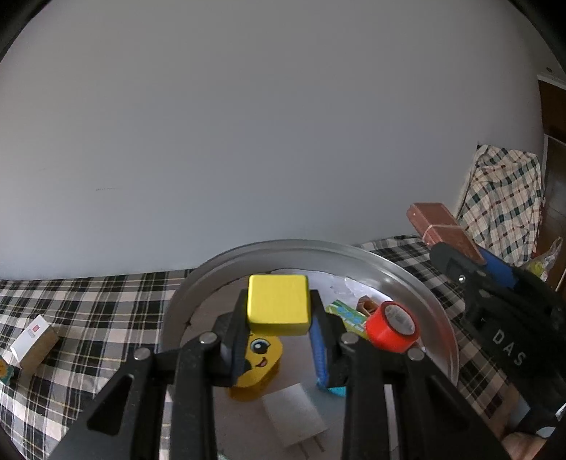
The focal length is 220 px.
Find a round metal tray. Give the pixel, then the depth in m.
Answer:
[412, 279], 0.219 m

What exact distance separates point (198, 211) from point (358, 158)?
26.4 centimetres

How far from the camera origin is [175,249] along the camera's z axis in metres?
0.299

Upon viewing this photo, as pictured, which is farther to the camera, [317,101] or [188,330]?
[317,101]

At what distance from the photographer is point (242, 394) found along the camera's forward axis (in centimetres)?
14.0

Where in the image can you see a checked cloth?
(86,305)

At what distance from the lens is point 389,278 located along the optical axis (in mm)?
253

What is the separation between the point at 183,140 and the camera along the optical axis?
9.68 inches

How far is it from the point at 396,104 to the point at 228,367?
1.424 feet

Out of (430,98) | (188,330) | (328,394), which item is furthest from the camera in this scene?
(430,98)

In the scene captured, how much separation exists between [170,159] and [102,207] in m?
0.125

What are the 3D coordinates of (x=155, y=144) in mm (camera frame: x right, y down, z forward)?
(-162, -112, 235)

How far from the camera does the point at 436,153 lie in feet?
1.301

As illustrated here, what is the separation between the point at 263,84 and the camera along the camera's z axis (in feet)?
0.805

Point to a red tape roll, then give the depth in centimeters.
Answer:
(392, 326), 16.8 centimeters

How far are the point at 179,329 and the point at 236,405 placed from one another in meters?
0.086

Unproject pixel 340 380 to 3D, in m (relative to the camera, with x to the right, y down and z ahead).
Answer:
(0.021, 0.053, 0.064)

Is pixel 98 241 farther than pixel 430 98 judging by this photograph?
No

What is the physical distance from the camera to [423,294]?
0.202m

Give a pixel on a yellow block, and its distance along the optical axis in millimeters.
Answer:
(278, 305), 96 millimeters

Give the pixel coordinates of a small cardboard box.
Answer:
[33,341]

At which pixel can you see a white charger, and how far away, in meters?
(296, 417), 0.118 meters

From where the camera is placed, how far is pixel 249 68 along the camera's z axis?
0.229 metres
